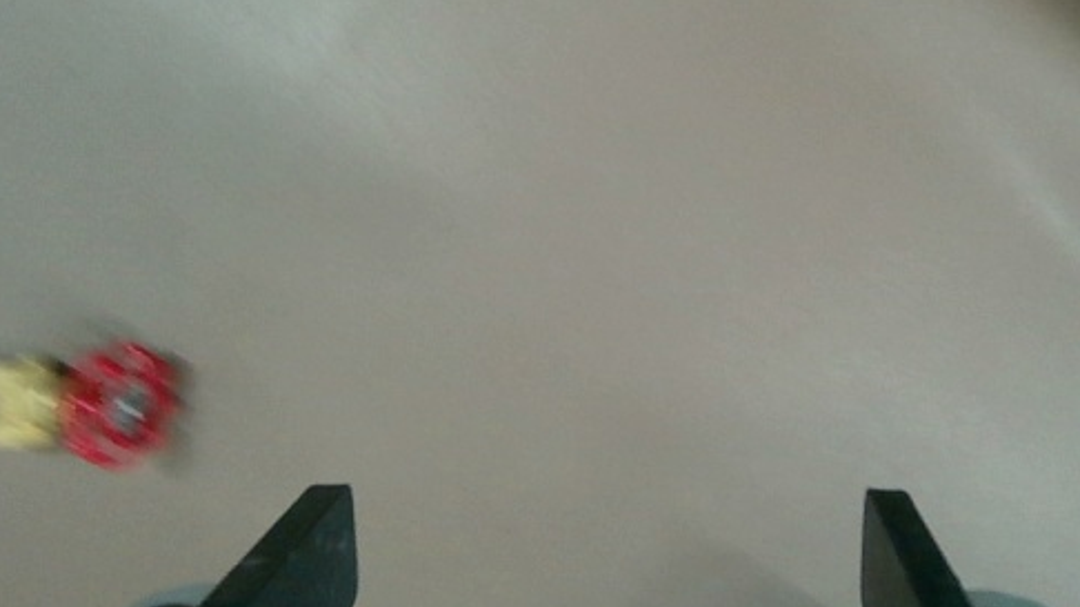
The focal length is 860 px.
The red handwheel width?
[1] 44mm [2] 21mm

1

